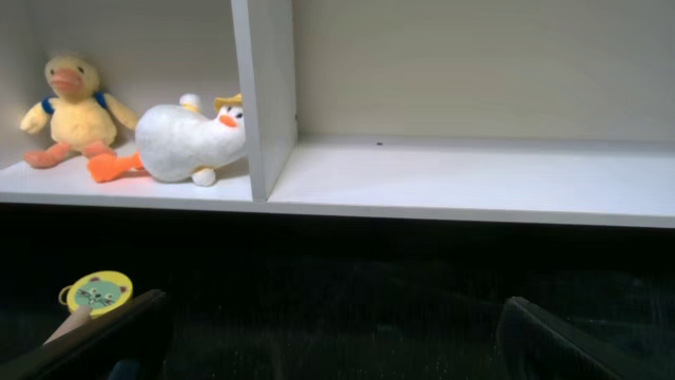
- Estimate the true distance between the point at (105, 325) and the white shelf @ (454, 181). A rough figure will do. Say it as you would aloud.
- Thirty-three centimetres.
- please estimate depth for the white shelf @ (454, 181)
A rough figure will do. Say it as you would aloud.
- Thirty-five centimetres.
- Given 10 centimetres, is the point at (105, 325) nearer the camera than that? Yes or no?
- Yes.
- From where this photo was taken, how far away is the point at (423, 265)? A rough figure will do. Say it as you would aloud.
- Thirty-eight centimetres.
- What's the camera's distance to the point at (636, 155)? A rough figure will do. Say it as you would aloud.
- Forty centimetres.
